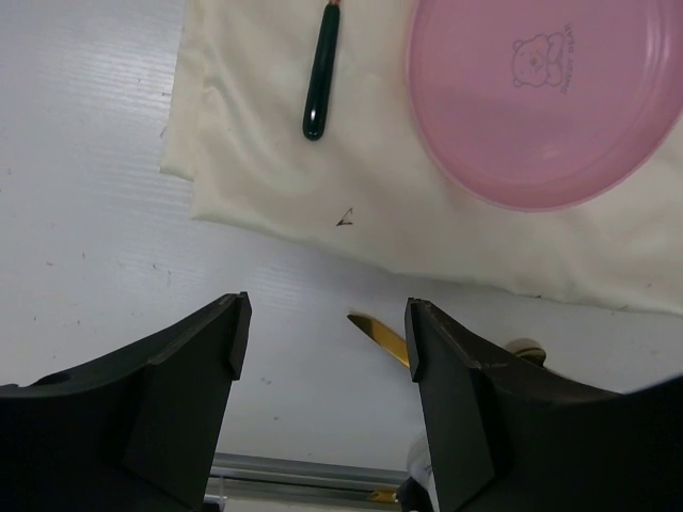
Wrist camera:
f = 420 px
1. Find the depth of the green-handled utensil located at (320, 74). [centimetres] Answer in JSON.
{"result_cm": 27.3}
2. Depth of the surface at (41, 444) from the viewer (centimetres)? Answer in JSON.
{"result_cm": 5.5}
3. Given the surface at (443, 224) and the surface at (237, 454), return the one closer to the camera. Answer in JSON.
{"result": "surface at (443, 224)"}
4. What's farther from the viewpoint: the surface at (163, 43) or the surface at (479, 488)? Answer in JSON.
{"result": "surface at (163, 43)"}
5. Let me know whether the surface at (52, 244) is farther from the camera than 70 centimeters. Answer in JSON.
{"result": false}
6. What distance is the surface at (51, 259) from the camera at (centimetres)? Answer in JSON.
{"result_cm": 30.9}
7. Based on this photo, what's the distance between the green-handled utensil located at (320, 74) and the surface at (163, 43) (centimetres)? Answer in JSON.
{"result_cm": 10.3}
